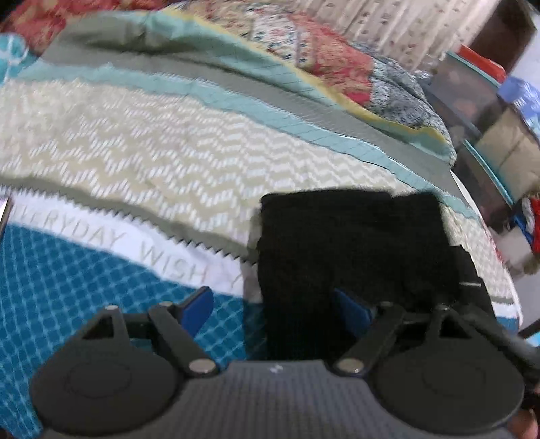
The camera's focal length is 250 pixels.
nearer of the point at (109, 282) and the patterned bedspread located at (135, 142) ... point at (109, 282)
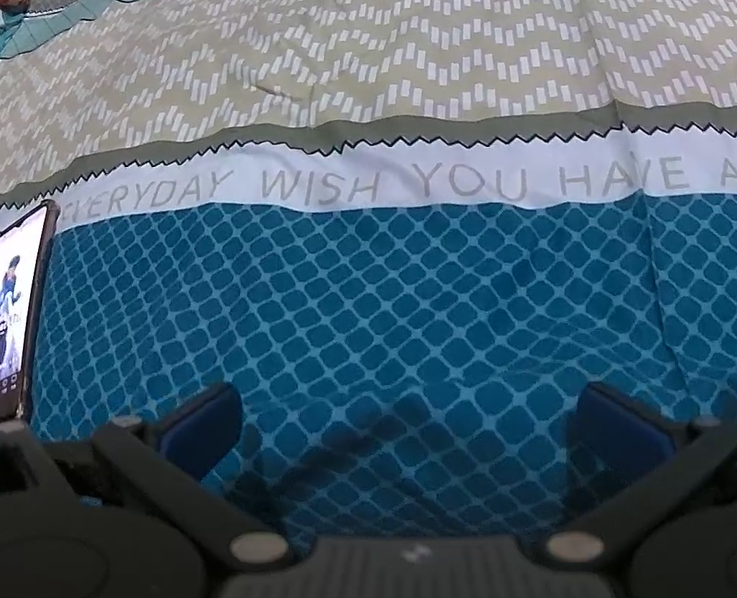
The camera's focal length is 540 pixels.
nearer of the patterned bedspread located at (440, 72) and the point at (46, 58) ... patterned bedspread located at (440, 72)
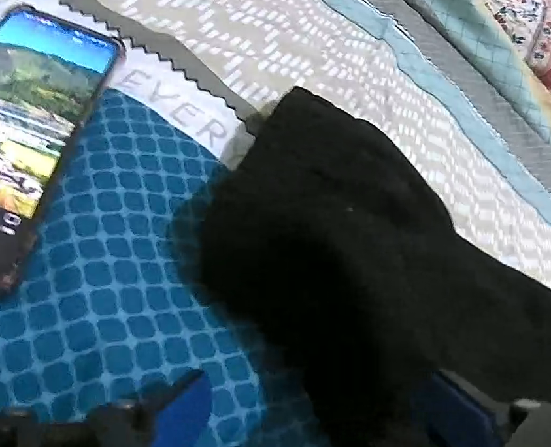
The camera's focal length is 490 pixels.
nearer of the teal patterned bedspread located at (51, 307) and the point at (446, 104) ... teal patterned bedspread located at (51, 307)
